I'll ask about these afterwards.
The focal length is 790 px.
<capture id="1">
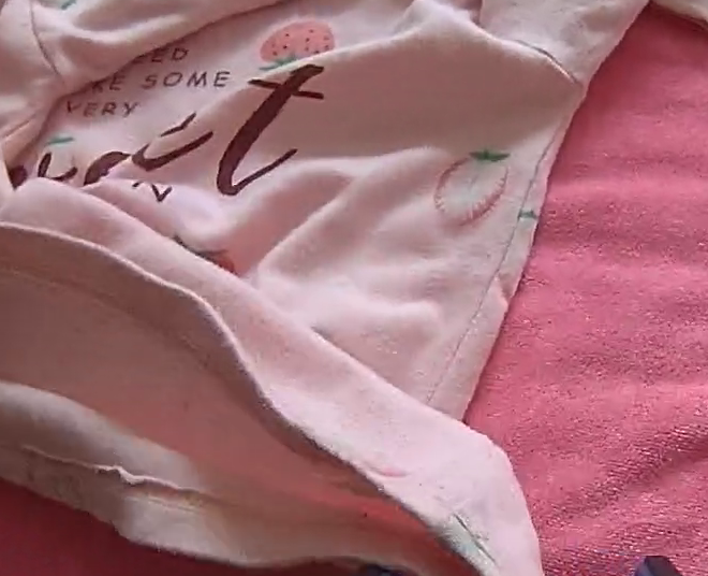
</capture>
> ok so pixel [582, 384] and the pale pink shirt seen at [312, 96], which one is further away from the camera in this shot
Ranking pixel [582, 384] and the pale pink shirt seen at [312, 96] by depth, the farther comes out as the pale pink shirt seen at [312, 96].
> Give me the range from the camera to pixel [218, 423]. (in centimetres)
The depth of pixel [218, 423] is 18.0 centimetres.
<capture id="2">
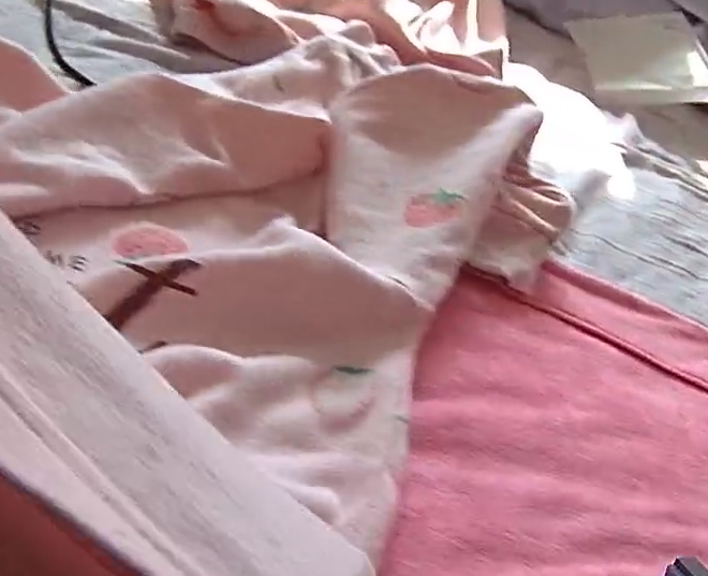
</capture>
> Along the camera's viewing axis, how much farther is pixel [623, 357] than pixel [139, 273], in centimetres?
Along the viewing axis, pixel [623, 357] lies beyond pixel [139, 273] by 10.0 centimetres.
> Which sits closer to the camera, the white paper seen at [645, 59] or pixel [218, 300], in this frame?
When the white paper seen at [645, 59] and pixel [218, 300] are compared by distance to the camera, the closer is pixel [218, 300].
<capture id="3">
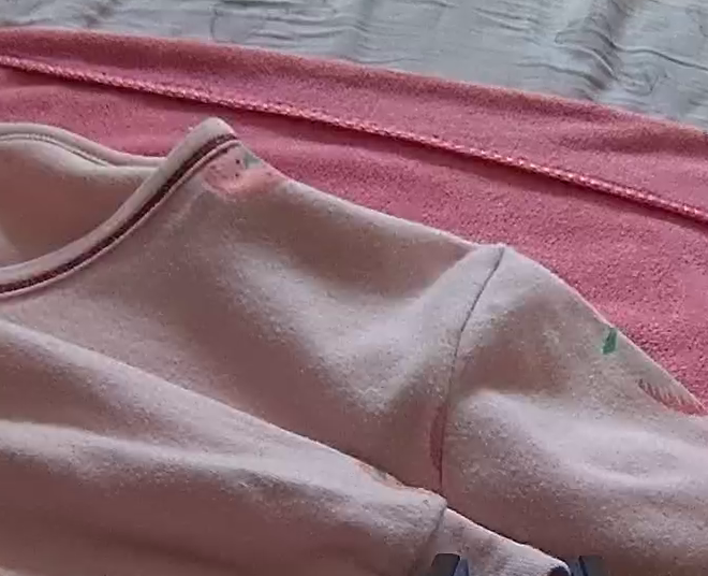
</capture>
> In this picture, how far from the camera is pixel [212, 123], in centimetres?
The z-distance from the camera to pixel [212, 123] is 23.1 centimetres.
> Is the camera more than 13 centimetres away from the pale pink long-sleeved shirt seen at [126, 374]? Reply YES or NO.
YES
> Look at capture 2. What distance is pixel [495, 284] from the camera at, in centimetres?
The depth of pixel [495, 284] is 40.7 centimetres.
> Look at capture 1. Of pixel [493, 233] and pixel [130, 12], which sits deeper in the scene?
Between pixel [493, 233] and pixel [130, 12], the more distant from the lens is pixel [130, 12].
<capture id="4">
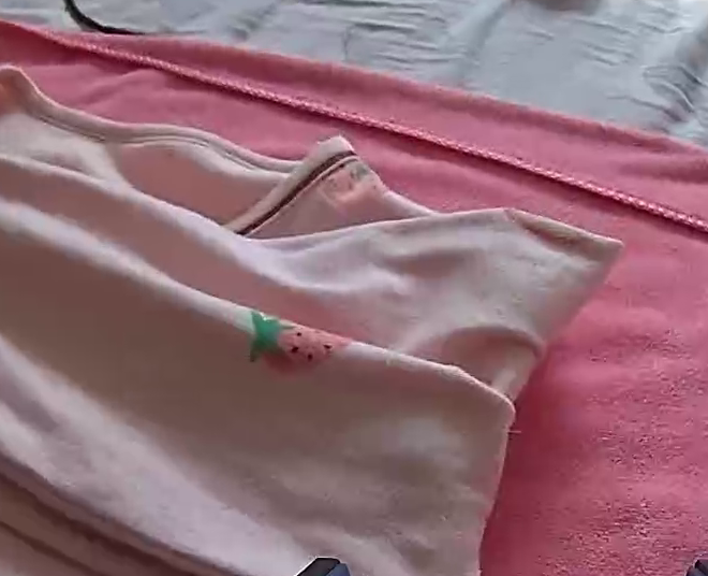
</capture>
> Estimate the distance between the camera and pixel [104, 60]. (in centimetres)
The image puts pixel [104, 60] at a depth of 37.4 centimetres.
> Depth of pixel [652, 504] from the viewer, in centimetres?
By my estimate, pixel [652, 504] is 22.8 centimetres from the camera.
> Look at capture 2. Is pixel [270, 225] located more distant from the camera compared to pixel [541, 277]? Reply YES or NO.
NO
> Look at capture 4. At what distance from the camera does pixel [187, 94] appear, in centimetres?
The camera sees pixel [187, 94] at a depth of 35.2 centimetres.
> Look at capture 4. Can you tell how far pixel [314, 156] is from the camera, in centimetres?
The distance from the camera to pixel [314, 156] is 29.2 centimetres.
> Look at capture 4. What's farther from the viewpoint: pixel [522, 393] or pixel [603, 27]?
Checking pixel [522, 393] against pixel [603, 27], the farther from the camera turns out to be pixel [603, 27].
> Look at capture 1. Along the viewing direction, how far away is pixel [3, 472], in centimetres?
The distance from the camera to pixel [3, 472] is 23.4 centimetres.
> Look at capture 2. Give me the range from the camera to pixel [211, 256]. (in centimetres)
In camera coordinates, pixel [211, 256] has a depth of 31.2 centimetres.
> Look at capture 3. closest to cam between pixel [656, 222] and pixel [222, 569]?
Of pixel [222, 569] and pixel [656, 222], the one nearer the lens is pixel [222, 569].
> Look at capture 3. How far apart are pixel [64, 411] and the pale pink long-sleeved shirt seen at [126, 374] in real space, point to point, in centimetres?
A straight line from pixel [64, 411] to the pale pink long-sleeved shirt seen at [126, 374] would be 1.7 centimetres long.
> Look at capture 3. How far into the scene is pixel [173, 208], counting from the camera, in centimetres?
Seen from the camera, pixel [173, 208] lies at a depth of 21.7 centimetres.
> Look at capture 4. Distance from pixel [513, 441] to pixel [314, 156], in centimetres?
In the real scene, pixel [314, 156] and pixel [513, 441] are separated by 12.5 centimetres, point to point.
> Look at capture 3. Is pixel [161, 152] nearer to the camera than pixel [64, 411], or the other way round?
When pixel [64, 411] and pixel [161, 152] are compared by distance to the camera, the closer is pixel [64, 411].
